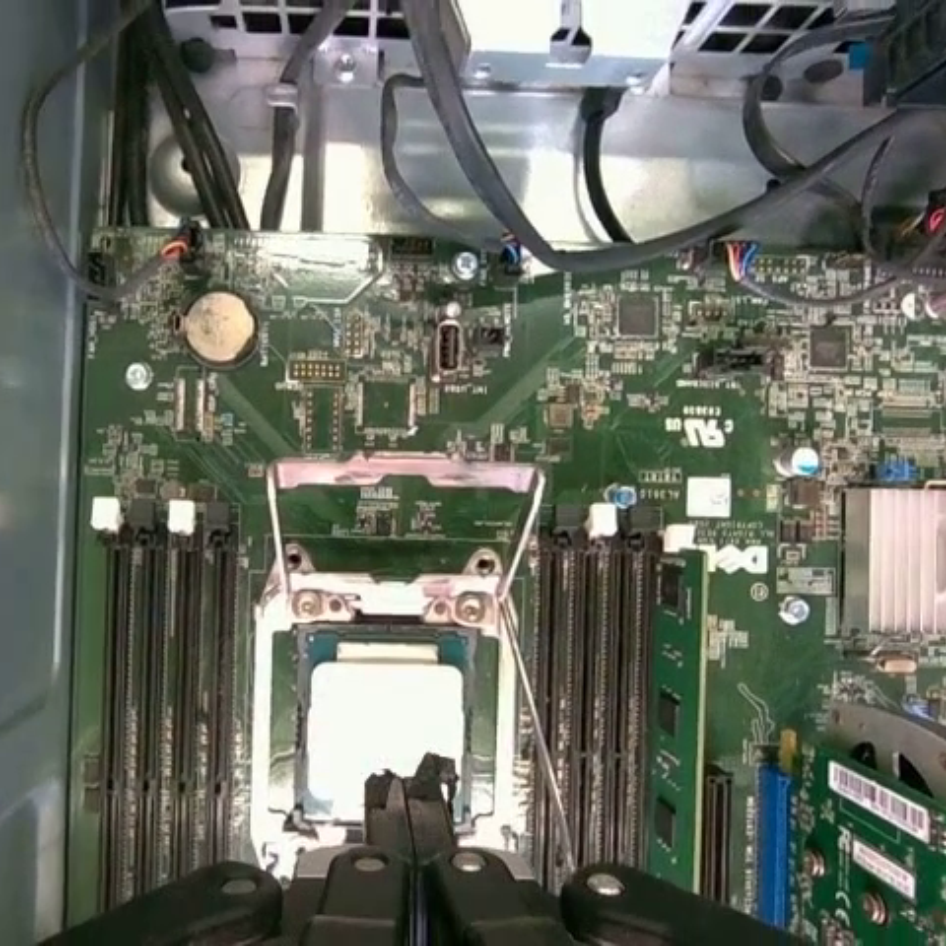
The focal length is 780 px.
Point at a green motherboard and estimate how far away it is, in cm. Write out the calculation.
Pixel: (554, 464)
Edges: (78, 577), (841, 579)
Apparent span = √((841 - 78)² + (579 - 577)²) = 763 px
True span ≈ 22.7 cm
Depth = focal length × true span / apparent span = 780 × 22.7 / 763 = 23.2 cm
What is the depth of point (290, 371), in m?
0.231
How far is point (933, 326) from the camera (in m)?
0.235
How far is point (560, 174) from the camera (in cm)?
24.7
